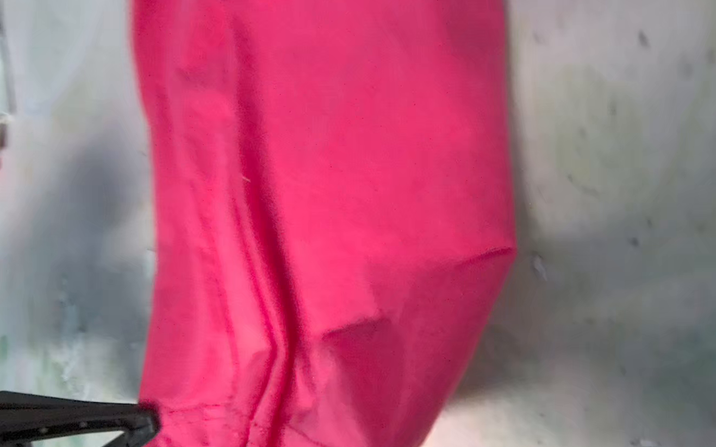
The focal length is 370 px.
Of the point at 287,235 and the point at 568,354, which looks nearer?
the point at 568,354

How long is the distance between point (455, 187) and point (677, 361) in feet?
0.259

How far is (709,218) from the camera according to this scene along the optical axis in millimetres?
95

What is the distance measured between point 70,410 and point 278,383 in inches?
4.11

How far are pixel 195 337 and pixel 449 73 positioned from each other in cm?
17.1

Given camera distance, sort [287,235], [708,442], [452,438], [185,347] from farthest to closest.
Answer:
[185,347], [287,235], [452,438], [708,442]

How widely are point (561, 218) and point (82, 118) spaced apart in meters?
0.351

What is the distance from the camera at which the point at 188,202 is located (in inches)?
7.69

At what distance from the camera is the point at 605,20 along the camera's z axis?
0.365ft

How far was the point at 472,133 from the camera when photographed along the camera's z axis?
12.4 cm

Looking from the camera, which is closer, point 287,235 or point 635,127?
point 635,127

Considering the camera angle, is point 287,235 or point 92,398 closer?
point 287,235

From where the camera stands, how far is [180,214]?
0.201m

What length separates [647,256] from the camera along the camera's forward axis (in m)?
0.102

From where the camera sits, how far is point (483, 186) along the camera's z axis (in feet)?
0.401

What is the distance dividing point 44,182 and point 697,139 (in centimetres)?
46.3

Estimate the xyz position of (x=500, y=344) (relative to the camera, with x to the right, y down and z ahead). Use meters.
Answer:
(0.050, 0.040, 0.122)

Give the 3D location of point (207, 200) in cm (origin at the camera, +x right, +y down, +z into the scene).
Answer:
(-7.4, -0.9, 18.7)

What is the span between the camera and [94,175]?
30.0 cm

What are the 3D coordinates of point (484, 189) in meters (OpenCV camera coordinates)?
(0.042, -0.010, 0.122)

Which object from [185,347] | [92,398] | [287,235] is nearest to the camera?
[287,235]

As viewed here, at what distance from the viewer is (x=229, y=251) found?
6.92 inches

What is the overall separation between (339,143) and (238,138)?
5.2 centimetres
